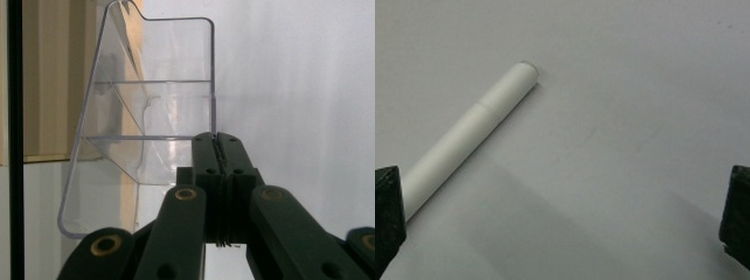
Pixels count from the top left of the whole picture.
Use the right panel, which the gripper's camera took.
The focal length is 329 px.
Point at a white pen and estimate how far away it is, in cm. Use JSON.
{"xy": [469, 134], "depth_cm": 13.5}
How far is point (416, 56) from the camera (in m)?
0.170
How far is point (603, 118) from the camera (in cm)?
13.3
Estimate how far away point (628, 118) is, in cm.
13.1
